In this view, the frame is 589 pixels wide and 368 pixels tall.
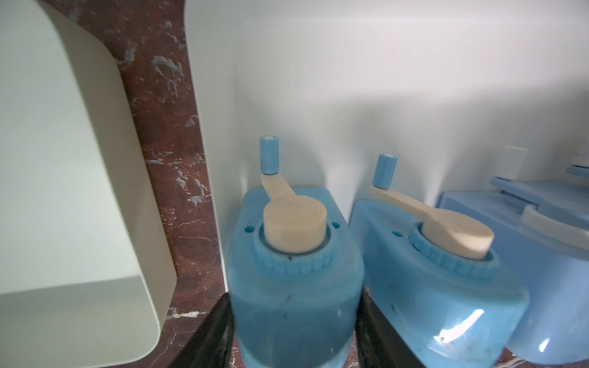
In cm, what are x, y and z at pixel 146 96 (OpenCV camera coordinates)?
(-8.9, -4.9, 12.4)

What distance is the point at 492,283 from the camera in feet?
0.266

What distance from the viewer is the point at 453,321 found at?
0.079 m

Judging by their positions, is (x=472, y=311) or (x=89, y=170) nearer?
(x=472, y=311)

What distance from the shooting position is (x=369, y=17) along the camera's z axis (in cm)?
11.9

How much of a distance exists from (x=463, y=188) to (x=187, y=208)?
207 mm

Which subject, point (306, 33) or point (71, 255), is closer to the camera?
point (306, 33)

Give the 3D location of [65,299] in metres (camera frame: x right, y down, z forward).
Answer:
(-0.169, 0.080, 0.152)

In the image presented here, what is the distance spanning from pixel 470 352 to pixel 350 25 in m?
0.158

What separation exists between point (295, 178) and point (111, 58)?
0.122m

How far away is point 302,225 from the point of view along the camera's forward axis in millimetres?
75

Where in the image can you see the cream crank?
[277, 188]

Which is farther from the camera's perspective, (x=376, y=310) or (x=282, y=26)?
(x=282, y=26)

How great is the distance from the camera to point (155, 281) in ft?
0.409

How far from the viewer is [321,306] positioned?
68 millimetres

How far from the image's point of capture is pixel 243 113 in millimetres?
129

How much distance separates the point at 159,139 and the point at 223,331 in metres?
0.112

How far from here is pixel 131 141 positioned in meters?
0.120
